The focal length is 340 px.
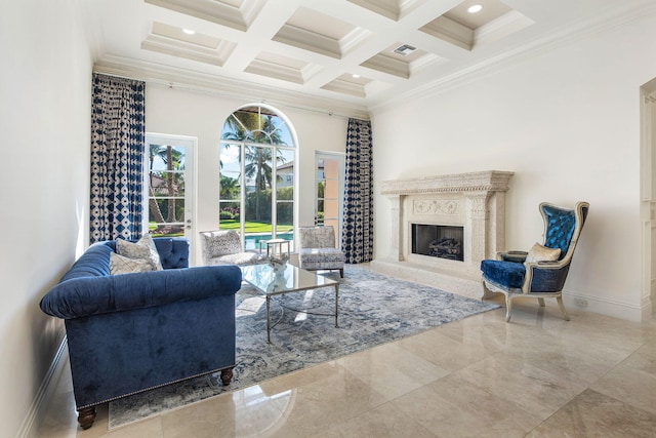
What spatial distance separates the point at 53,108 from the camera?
226 centimetres

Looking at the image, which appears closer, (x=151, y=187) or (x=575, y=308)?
(x=575, y=308)

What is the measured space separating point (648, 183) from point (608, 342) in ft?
5.89

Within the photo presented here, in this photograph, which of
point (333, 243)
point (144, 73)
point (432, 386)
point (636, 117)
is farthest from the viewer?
point (333, 243)

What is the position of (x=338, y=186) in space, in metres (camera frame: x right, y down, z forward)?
(0.22, -0.66, 6.88)

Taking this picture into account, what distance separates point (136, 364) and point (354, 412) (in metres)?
1.25

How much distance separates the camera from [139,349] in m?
1.91

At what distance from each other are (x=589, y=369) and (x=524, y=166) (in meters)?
2.70

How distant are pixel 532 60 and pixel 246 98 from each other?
13.5ft

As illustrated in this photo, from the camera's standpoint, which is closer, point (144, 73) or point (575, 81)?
point (575, 81)

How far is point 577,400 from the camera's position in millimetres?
2055

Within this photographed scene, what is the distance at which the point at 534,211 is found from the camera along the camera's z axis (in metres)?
4.30

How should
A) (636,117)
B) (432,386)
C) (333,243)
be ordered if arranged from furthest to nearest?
(333,243), (636,117), (432,386)

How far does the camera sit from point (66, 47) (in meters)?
2.65

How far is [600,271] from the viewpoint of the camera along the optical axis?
12.1 ft

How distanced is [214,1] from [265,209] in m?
3.25

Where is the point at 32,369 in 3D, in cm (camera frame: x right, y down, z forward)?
(-156, 79, 180)

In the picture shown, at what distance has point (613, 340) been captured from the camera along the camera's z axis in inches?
117

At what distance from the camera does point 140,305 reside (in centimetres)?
186

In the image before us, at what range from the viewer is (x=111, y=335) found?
1.82 m

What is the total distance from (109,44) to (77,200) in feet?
7.08

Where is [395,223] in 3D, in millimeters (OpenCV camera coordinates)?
(1180, 72, 6004)

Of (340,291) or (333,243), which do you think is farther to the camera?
(333,243)
